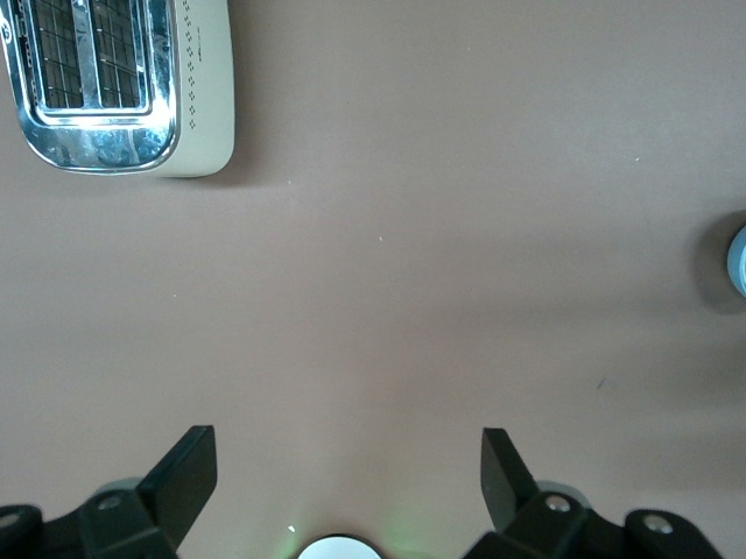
1. Say whether the toaster near (122, 82) is less than 75 centimeters from the pincer tips. Format: JSON
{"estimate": true}
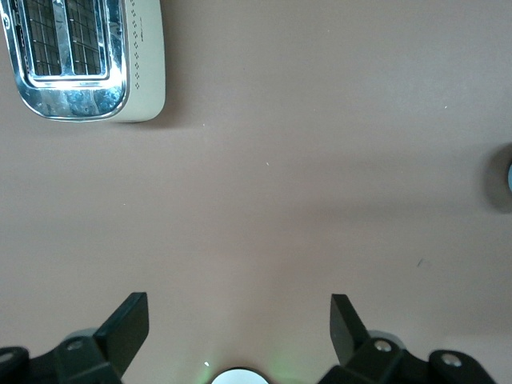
2. Say whether the toaster near (88, 58) is less than 30 centimeters from the pincer tips. Format: JSON
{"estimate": false}
